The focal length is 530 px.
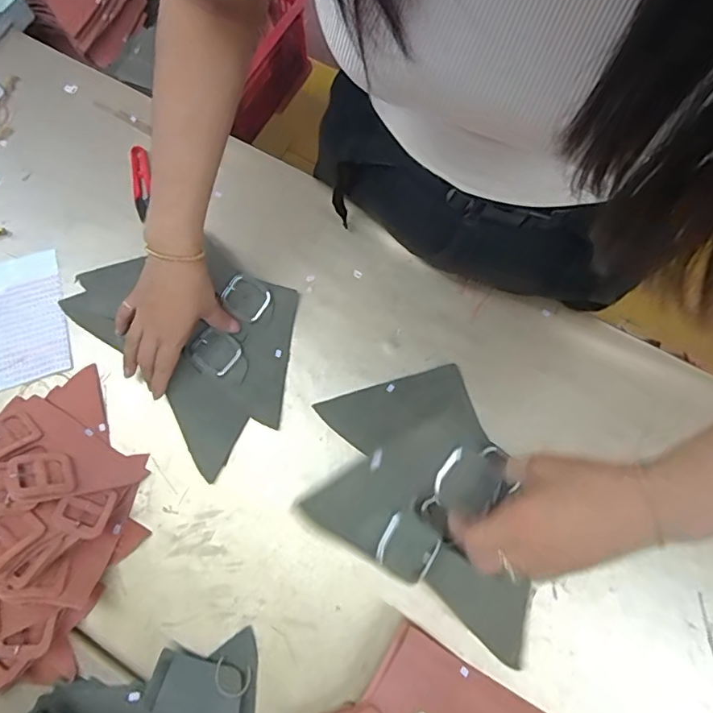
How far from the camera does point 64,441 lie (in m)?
0.526

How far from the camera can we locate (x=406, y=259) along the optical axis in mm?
605

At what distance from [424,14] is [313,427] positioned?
41.3cm

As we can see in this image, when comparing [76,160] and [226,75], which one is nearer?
[226,75]

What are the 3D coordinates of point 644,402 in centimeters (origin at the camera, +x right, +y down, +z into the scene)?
(28.9, 4.3, 56.1)

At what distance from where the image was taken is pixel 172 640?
1.694ft

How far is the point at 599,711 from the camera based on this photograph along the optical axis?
1.681ft

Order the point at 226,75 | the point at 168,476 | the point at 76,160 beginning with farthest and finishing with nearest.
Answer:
the point at 76,160
the point at 168,476
the point at 226,75

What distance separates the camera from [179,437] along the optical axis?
553 millimetres

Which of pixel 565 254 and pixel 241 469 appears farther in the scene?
pixel 241 469

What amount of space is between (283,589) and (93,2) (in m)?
0.874

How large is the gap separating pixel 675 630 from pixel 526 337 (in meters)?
0.293

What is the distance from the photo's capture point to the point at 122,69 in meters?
0.780

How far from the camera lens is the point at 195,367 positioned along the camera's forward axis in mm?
542

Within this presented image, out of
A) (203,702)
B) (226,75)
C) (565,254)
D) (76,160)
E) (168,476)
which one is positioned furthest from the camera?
(76,160)

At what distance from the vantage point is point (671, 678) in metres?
0.522

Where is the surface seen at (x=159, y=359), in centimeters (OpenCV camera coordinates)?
(-19.4, 0.2, 50.9)

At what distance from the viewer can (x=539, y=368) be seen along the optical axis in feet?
1.942

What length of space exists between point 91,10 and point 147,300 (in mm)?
600

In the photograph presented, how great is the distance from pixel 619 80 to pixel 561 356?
42.3cm

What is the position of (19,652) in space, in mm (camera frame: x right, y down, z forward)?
(-291, 252, 471)

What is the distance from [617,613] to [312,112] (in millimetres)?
1326

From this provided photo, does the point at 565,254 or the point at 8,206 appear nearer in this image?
the point at 565,254
